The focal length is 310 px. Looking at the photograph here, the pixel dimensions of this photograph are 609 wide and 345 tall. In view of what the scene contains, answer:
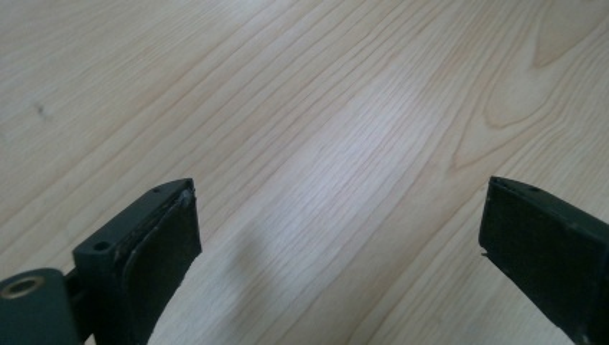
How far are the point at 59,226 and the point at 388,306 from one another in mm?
146

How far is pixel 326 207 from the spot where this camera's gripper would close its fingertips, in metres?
0.021

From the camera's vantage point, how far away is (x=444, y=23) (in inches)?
6.42

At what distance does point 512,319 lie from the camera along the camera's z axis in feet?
0.370

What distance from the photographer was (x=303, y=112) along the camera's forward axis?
0.494 ft

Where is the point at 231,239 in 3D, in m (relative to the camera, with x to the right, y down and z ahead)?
(-0.031, 0.028, 0.131)

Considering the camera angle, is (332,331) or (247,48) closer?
(332,331)

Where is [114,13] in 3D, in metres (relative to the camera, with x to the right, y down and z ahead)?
(-0.114, -0.095, 0.184)

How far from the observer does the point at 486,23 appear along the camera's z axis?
0.161 metres

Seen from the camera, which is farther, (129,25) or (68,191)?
(129,25)

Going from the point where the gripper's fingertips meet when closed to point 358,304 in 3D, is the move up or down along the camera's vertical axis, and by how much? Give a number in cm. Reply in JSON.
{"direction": "down", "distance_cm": 4.3}

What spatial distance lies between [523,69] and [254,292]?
0.161m

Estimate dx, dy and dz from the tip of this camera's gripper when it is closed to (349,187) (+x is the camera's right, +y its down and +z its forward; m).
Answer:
(0.010, -0.001, 0.022)

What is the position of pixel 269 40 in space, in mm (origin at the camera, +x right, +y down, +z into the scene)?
(-19, -71, 168)

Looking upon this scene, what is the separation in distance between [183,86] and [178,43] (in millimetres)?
30

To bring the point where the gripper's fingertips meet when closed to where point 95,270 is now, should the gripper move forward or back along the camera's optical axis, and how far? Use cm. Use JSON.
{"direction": "back", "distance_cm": 5.7}

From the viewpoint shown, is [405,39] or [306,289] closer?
[306,289]

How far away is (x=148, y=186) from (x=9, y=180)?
7.1 cm

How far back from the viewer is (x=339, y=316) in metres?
0.118

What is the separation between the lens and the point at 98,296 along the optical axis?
0.058 m

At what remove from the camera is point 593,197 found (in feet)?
0.414

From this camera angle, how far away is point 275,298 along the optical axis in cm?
12.2

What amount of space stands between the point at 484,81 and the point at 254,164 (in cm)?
11.7

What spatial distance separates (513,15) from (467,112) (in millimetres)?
66

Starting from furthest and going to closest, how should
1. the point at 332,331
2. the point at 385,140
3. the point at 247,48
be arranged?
the point at 247,48, the point at 385,140, the point at 332,331

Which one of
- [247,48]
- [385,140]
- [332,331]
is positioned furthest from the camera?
[247,48]

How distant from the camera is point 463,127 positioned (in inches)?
5.57
